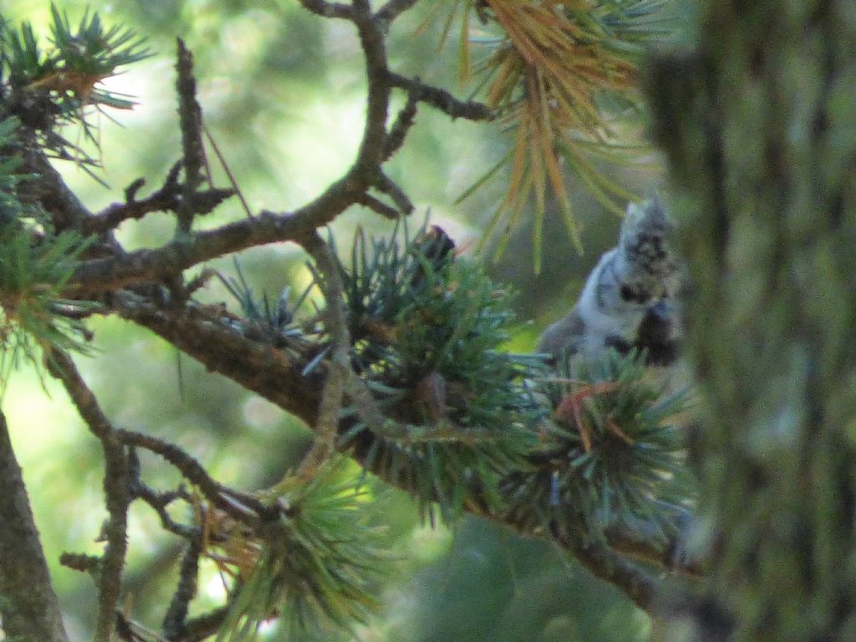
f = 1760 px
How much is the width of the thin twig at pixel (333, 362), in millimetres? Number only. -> 4
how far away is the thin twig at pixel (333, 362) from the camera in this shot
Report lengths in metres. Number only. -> 0.407
